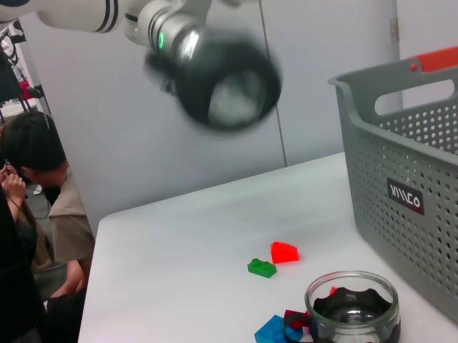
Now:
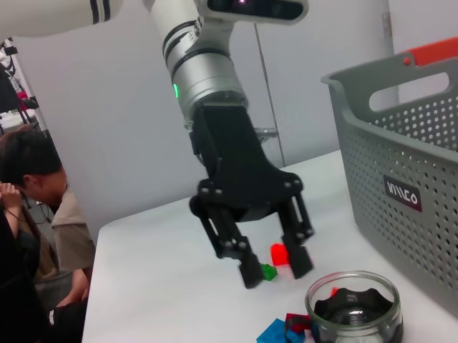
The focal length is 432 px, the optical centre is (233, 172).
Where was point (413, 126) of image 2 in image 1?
[416, 131]
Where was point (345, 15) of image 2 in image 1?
[353, 18]
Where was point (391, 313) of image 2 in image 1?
[389, 313]
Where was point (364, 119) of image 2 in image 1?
[370, 122]
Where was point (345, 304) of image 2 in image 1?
[343, 303]
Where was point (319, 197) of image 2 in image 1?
[320, 198]
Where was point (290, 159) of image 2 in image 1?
[292, 159]
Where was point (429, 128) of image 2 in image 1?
[433, 135]
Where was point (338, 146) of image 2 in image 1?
[341, 148]
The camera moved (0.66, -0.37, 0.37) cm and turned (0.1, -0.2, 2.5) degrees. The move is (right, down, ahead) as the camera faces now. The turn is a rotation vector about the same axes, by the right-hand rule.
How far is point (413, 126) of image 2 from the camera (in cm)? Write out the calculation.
Same point in image 1: (416, 131)
Lens distortion: small
Without the rotation = (416, 131) rotated by (-0.1, 0.2, -2.5) degrees = (416, 124)
Disparity in x = 416 − 413 = 3 px, too small to triangulate
Depth by eye ≈ 57.9 cm
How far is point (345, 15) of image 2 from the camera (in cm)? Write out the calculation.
Same point in image 1: (353, 18)
Lens distortion: small
Without the rotation = (353, 18) rotated by (-0.1, 0.2, -2.5) degrees = (348, 14)
Disparity in x = 348 − 345 = 3 px, too small to triangulate
Depth by eye ≈ 81.4 cm
